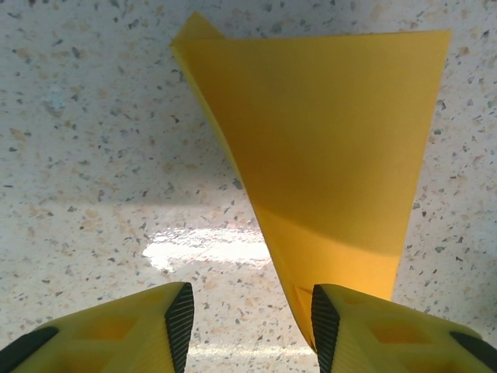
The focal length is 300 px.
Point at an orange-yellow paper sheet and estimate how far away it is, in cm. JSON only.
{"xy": [320, 120], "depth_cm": 11.3}
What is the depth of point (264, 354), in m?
0.15
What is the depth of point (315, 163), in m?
0.12
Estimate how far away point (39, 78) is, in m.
0.10
